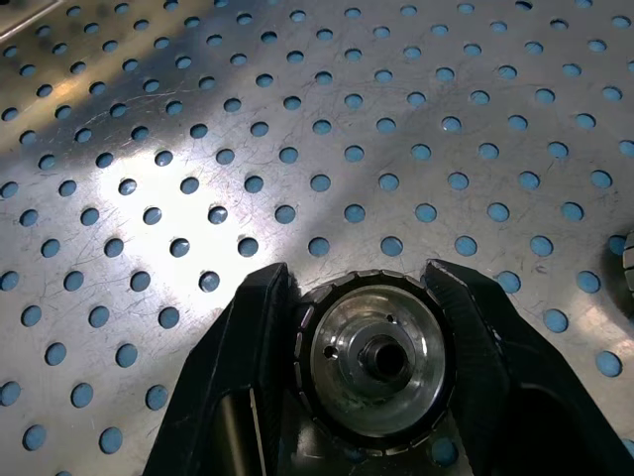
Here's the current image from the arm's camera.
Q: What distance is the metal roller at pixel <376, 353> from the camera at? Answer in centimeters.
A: That's 7.5 cm.
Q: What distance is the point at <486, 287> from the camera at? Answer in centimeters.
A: That's 7.4 cm.
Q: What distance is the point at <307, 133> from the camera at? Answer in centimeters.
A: That's 12.8 cm.
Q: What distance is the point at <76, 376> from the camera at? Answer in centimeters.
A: That's 10.2 cm.
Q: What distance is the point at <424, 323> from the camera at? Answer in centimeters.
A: That's 8.1 cm.
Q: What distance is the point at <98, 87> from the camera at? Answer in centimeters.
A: That's 14.3 cm.
